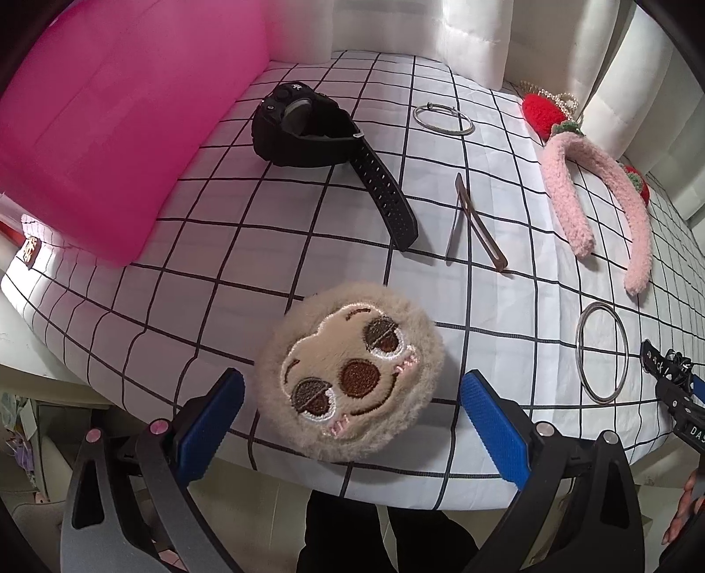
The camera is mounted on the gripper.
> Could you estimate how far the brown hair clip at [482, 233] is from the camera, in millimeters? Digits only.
152
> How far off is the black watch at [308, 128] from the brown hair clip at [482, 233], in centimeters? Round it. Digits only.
14
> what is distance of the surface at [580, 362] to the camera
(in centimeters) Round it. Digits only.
12
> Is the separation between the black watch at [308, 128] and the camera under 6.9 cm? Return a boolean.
false
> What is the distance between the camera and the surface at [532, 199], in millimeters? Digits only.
163
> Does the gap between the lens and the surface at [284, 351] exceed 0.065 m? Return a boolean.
true
